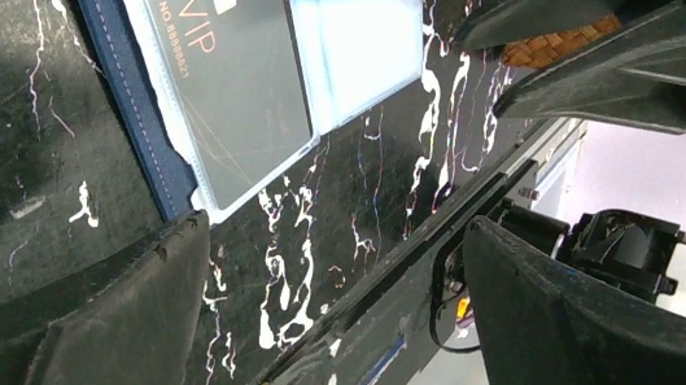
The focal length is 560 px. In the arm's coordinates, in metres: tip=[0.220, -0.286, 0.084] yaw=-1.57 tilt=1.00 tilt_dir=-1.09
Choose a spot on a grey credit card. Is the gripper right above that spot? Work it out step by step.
Grey credit card: at (221, 8)
Spot straight below the gripper: (170, 158)
Gap right in the image ≈ 0.022 m
Gap up in the image ≈ 0.046 m
Image right, in the arm's axes = (cos(yaw), sin(yaw)) = (cos(-1.57), sin(-1.57)) = (0.001, -1.000)
Image up, in the arm's axes = (-sin(yaw), cos(yaw)) = (1.000, 0.001)
Move = gap right · image right + gap up · image up = 0.022 · (0.001, -1.000) + 0.046 · (1.000, 0.001) = (0.046, -0.022) m
Goal = tip + move = (0.220, -0.286) + (0.046, -0.022) = (0.266, -0.308) m
Distance to move = √(0.046² + (-0.022)²) = 0.051 m
Lined up (within 0.02 m)? 0.051 ≥ 0.02, so no
